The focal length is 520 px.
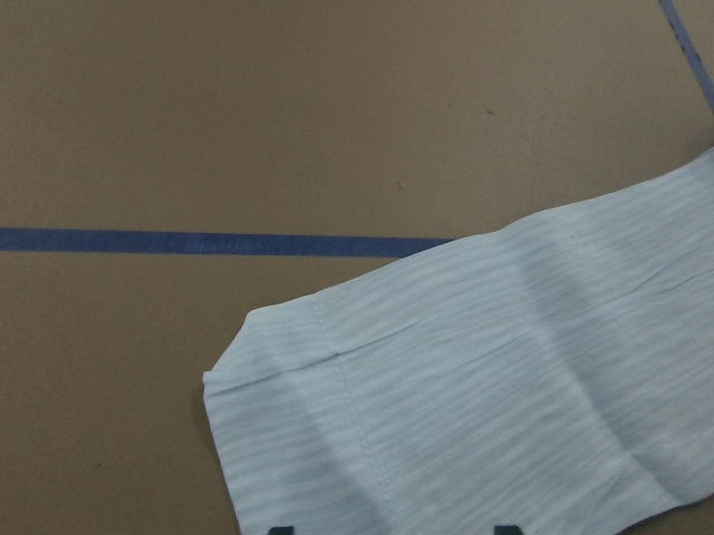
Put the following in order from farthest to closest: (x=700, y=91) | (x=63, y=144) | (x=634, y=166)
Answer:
(x=700, y=91), (x=634, y=166), (x=63, y=144)

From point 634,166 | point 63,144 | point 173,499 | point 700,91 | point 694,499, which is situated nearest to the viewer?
point 173,499

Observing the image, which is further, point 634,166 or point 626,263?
point 634,166

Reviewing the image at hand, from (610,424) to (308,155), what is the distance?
16.7cm

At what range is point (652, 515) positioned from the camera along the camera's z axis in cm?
18.6

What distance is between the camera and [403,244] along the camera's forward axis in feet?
0.730

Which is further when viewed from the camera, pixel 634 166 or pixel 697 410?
pixel 634 166

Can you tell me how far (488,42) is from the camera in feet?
0.947

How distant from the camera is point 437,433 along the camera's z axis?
18.7cm

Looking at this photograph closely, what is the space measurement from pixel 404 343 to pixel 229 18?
189 millimetres

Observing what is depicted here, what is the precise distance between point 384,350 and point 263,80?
14.3 cm

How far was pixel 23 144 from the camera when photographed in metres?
0.214

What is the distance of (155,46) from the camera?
248 millimetres

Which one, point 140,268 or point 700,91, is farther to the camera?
point 700,91

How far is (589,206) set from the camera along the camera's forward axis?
247 millimetres

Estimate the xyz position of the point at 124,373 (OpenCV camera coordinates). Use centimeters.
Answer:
(-8.1, 3.6, 18.1)

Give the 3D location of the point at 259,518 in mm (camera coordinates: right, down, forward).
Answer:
(-31, 79, 166)

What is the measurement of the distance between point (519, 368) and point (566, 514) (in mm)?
53

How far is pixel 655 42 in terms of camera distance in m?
0.314

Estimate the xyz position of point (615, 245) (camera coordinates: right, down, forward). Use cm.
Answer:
(11.9, -1.1, 23.9)

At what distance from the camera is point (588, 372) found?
0.207 metres

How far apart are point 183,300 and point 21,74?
13.3 cm

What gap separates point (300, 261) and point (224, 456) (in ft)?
0.259
